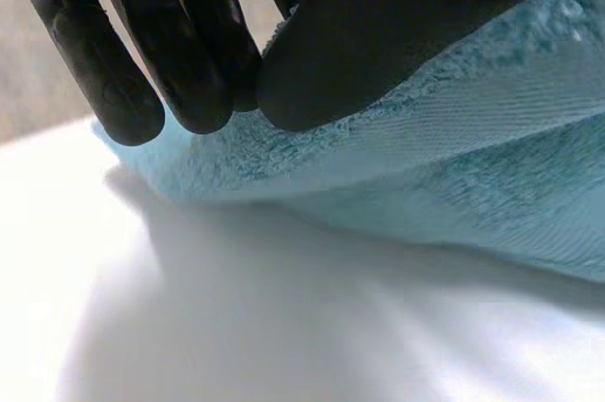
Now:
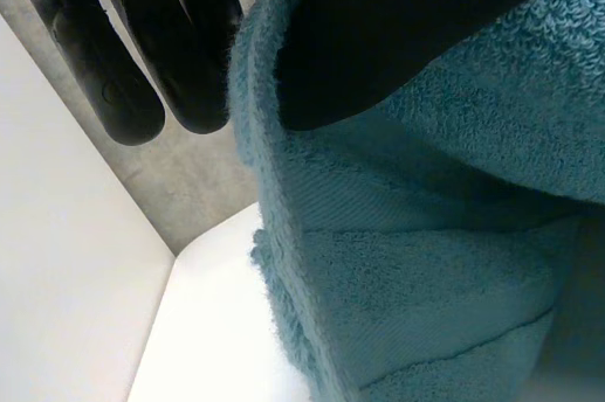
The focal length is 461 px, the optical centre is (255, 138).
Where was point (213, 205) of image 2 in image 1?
[10, 117]
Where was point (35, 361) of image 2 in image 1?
out of view
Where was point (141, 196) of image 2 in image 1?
out of view
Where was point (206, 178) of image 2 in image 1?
[7, 83]
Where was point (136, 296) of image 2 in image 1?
out of view
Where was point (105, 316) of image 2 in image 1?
out of view
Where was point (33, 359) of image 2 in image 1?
out of view
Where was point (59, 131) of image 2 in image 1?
out of view
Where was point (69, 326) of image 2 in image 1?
out of view
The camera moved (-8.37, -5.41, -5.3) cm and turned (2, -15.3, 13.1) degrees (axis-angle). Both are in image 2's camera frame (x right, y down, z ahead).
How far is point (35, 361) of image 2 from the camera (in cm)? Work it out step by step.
Same point in image 1: out of view, so can't triangulate
Depth ≈ 35.8 cm
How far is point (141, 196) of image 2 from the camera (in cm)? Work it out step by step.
Same point in image 1: out of view, so can't triangulate
Depth ≈ 70.8 cm
